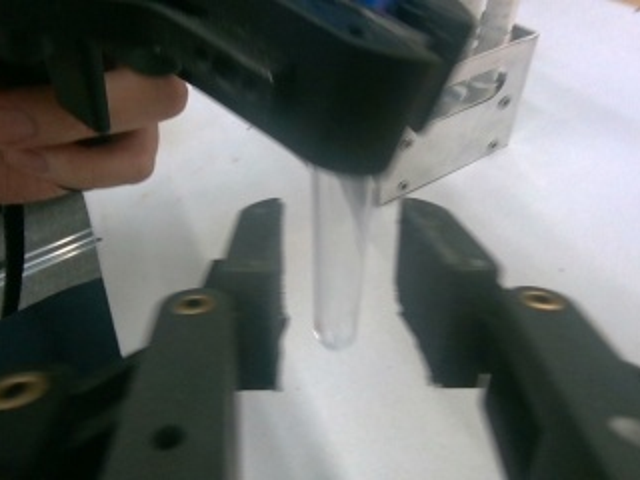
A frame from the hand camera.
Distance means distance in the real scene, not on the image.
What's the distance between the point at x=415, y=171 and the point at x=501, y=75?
2.7in or so.
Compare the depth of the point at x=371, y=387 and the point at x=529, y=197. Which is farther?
That would be the point at x=529, y=197.
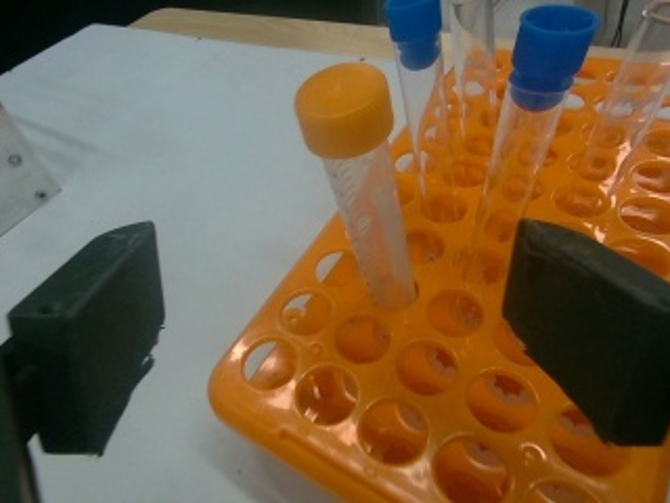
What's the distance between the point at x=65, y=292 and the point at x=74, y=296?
0.1in or so.
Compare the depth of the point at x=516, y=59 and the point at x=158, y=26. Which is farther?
That would be the point at x=158, y=26.
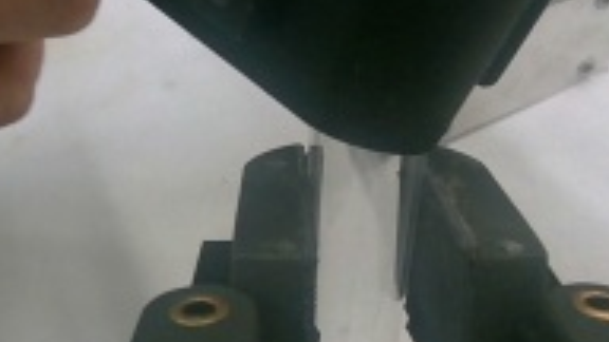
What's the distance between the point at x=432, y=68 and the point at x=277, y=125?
8.4in or so.
